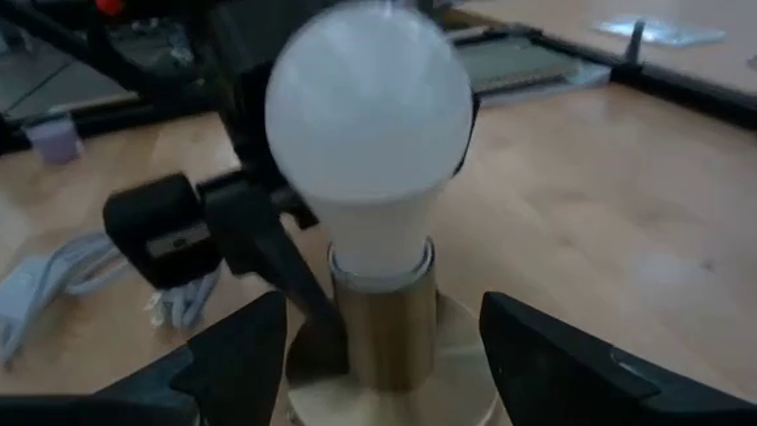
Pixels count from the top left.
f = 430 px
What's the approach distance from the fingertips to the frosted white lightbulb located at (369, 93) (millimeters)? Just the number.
14
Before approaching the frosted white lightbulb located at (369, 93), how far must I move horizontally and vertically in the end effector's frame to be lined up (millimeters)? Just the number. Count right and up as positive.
-4, 52
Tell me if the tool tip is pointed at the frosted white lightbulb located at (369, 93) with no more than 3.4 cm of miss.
no
